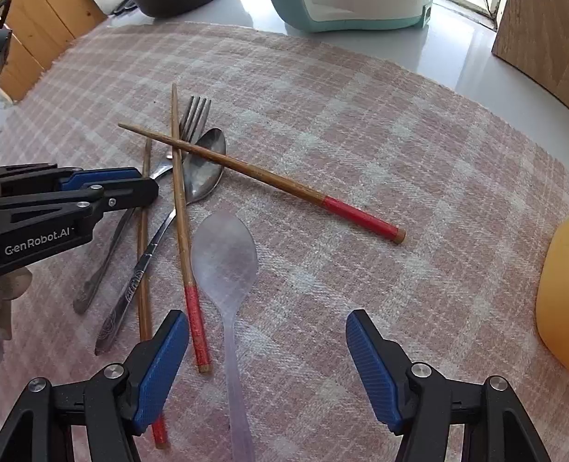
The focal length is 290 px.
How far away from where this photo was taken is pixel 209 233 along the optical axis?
0.163m

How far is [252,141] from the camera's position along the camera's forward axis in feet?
0.600

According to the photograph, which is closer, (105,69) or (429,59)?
(429,59)

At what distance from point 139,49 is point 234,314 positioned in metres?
0.339

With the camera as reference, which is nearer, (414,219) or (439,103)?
(414,219)

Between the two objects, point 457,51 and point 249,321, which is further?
point 457,51

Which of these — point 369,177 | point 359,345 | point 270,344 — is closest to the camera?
point 359,345

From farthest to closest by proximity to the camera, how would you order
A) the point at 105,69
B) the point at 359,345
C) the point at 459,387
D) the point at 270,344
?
the point at 105,69
the point at 270,344
the point at 359,345
the point at 459,387

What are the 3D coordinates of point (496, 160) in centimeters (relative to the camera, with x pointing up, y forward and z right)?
(4.9, 15.3, 14.7)

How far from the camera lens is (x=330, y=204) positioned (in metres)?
0.153

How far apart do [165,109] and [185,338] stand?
191mm

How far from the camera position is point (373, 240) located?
14.8cm

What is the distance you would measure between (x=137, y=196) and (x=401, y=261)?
6.26 inches

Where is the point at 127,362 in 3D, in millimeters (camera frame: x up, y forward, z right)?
(-42, 74, -50)

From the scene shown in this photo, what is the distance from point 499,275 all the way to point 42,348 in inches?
12.81

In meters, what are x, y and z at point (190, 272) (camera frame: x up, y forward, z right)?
(-0.023, 0.153, -0.053)

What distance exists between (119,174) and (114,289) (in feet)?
0.255

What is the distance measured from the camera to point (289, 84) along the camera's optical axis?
19.8 cm

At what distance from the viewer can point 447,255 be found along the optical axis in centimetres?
13.9

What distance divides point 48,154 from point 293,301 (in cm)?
30.8

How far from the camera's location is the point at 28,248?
0.080 meters

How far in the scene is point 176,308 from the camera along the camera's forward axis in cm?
15.0

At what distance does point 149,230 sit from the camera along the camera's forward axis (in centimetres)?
17.2
